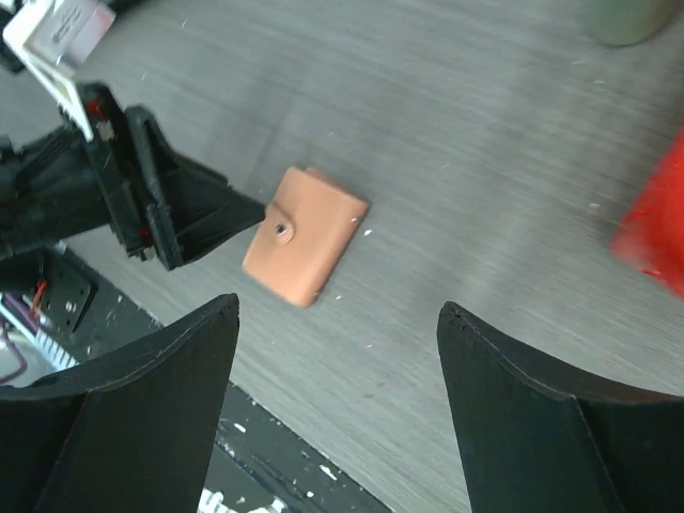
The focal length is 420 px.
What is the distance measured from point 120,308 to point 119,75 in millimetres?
261

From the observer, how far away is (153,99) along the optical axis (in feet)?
1.47

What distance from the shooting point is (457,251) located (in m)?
0.33

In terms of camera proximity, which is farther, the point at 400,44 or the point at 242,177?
the point at 242,177

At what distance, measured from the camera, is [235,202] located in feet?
0.97

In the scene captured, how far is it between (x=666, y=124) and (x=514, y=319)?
6.68 inches

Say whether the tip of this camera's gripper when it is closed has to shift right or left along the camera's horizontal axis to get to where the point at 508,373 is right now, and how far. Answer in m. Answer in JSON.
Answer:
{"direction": "right", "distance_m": 0.036}

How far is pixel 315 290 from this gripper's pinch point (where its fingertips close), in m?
0.21

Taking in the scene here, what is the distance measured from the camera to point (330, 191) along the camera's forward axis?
0.35 metres

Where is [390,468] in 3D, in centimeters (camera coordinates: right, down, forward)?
(3.9, 17.7, 34.7)

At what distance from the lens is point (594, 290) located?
298 mm

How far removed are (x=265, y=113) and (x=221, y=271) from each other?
159 millimetres

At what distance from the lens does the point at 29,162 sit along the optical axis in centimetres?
22.9

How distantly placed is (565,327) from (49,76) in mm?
361

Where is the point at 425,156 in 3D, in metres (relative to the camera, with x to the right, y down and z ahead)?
(0.068, -0.082, 0.344)

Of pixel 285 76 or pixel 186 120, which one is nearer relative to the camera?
pixel 285 76

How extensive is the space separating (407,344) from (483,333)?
0.807 feet

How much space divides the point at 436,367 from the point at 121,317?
339 mm

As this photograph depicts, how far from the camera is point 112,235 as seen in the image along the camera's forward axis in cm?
46.2

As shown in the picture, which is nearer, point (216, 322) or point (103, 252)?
point (216, 322)

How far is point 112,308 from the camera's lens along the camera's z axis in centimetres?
45.8

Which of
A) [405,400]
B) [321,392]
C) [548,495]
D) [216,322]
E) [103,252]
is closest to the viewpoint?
[548,495]

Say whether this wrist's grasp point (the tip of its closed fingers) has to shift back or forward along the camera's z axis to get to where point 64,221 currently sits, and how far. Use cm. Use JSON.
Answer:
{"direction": "forward", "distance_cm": 9.4}

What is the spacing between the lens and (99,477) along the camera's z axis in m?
0.07

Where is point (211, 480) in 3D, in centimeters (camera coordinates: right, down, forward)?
(-12.9, 21.8, 40.3)

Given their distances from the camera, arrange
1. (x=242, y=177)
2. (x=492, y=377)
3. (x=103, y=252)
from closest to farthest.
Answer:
(x=492, y=377)
(x=242, y=177)
(x=103, y=252)

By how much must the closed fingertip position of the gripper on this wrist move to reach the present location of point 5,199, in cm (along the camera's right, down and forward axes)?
(-17.9, -4.8, 7.3)
